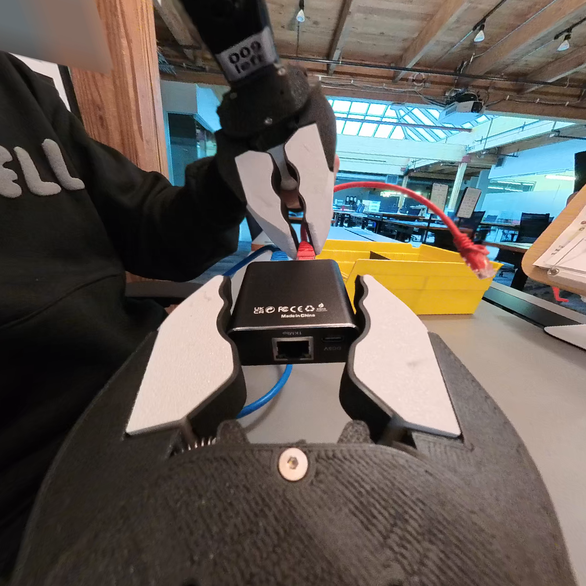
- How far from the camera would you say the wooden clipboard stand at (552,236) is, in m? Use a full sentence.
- In this image, the depth of the wooden clipboard stand at (552,236) is roughly 0.418 m.
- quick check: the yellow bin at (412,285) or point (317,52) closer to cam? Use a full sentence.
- Of the yellow bin at (412,285) and point (317,52), the shallower in depth is the yellow bin at (412,285).
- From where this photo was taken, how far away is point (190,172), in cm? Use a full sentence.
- Seen from the camera, point (190,172) lies at a depth of 27.8 cm.
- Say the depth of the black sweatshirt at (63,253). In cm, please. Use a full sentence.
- The black sweatshirt at (63,253) sits 25.2 cm from the camera.
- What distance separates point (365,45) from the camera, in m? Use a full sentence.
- In camera coordinates, point (365,45) has a depth of 4.099 m.
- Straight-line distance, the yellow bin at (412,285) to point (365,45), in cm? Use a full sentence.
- From the yellow bin at (412,285) to point (365,45) it is 562.0 cm.
